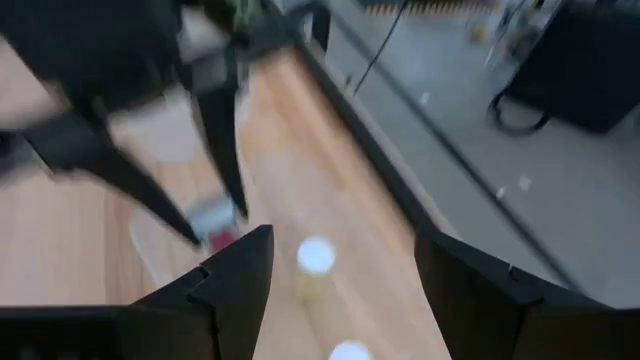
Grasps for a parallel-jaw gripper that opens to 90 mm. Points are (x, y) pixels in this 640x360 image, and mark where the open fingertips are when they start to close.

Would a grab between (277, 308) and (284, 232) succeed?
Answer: No

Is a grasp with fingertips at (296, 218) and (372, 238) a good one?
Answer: No

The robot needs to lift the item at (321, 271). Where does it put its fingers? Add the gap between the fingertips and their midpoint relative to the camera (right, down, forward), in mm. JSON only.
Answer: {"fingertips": [[303, 234], [320, 314]], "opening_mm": 66, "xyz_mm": [-5, 70, 253]}

